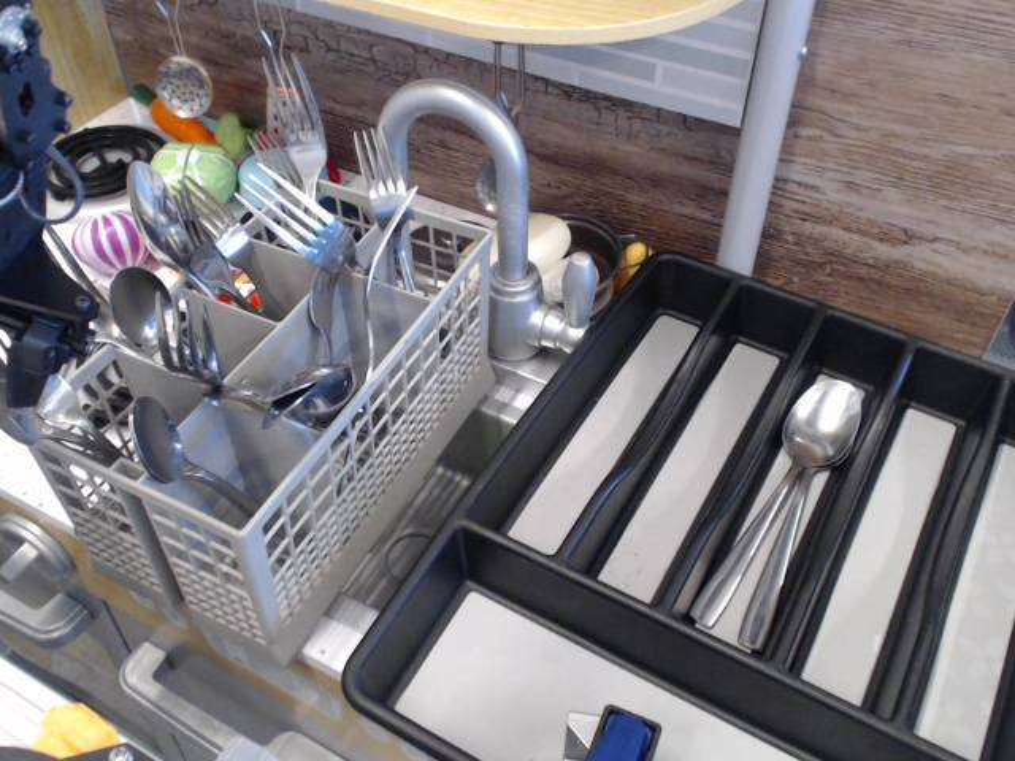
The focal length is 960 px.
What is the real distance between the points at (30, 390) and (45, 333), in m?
0.033
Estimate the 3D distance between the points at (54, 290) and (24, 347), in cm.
2.5
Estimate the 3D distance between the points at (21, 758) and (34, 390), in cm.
17.8
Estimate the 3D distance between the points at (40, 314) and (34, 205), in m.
0.042
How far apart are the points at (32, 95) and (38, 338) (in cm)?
10.1
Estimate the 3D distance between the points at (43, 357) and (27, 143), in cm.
9.1
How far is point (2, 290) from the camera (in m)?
0.360
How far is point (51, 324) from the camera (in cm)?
37.2
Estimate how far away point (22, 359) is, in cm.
37.6
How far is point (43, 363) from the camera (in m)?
0.377
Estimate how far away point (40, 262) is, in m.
0.374
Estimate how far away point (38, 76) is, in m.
0.307
